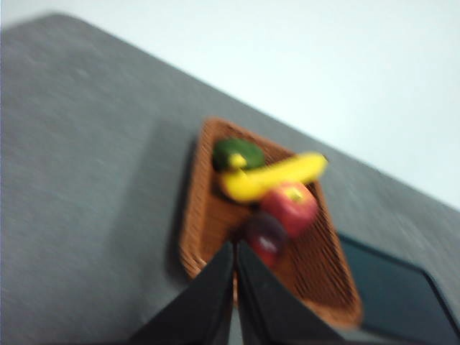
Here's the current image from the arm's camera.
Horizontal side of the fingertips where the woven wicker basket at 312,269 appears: right
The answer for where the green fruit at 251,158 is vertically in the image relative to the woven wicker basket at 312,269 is up.
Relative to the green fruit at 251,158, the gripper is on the left.
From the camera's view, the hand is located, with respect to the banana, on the left.
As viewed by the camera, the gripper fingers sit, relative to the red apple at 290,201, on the left.
